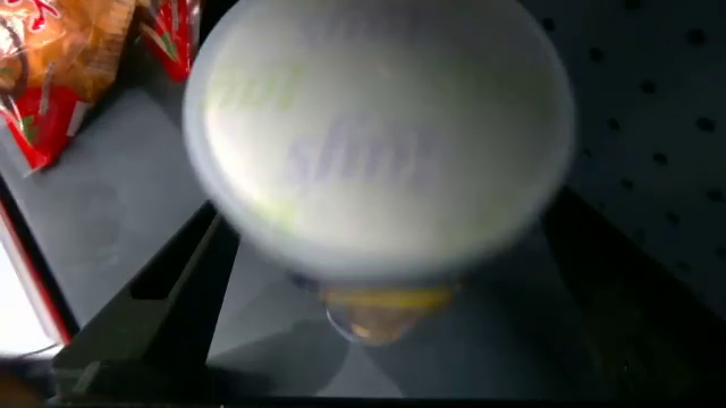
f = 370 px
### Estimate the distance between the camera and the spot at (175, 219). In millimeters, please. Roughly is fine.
About 281 millimeters

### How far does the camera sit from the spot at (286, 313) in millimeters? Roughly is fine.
About 248 millimeters

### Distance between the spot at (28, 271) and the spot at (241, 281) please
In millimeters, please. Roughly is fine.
About 156 millimeters

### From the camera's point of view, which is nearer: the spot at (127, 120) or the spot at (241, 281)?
The spot at (241, 281)

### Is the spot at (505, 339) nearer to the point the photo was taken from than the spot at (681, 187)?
No

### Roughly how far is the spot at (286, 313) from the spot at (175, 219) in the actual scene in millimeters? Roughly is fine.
About 114 millimeters

